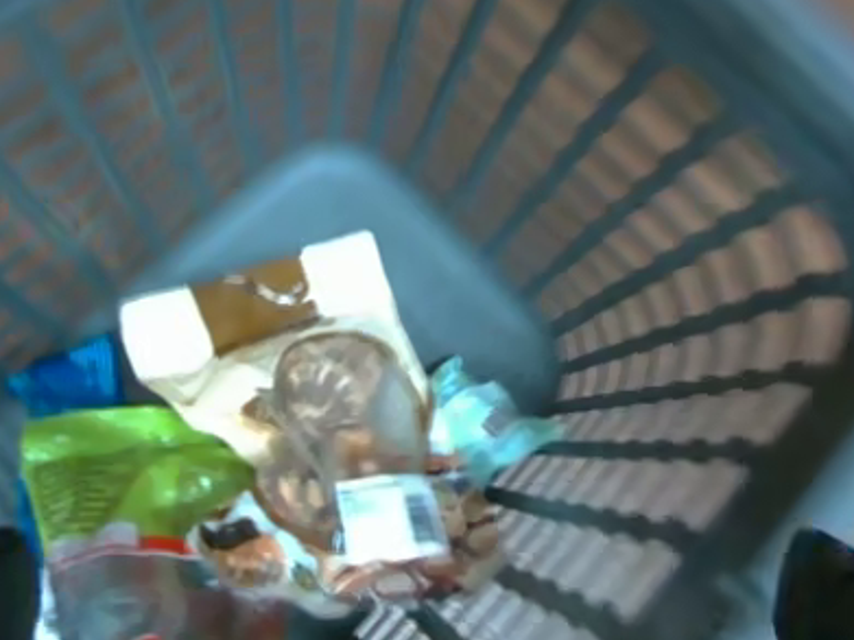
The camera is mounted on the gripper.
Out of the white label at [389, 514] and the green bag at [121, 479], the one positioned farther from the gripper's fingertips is the green bag.
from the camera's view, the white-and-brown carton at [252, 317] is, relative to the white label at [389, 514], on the left.
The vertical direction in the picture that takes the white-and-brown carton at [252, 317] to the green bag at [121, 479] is down.
